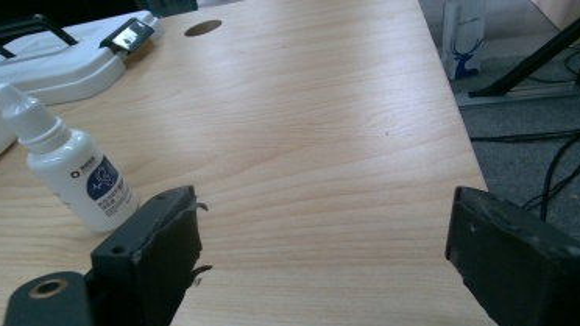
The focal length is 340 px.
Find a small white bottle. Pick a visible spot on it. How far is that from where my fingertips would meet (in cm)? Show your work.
Where the fingertips would meet: pixel (322, 206), depth: about 11.2 cm
Small white bottle: pixel (69, 164), depth: about 15.8 cm
Forward = object depth - fingertip depth = 15.8 - 11.2 = 4.6 cm
Right of the fingertips: about -11.5 cm
Down from the fingertips: about -1.7 cm
Total distance = sqrt(forward^2 + right^2 + down^2) = sqrt(4.6^2 + (-11.5)^2 + (-1.7)^2) = 12.5 cm
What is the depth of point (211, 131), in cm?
23.9
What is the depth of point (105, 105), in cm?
31.5
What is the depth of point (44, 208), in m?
0.217
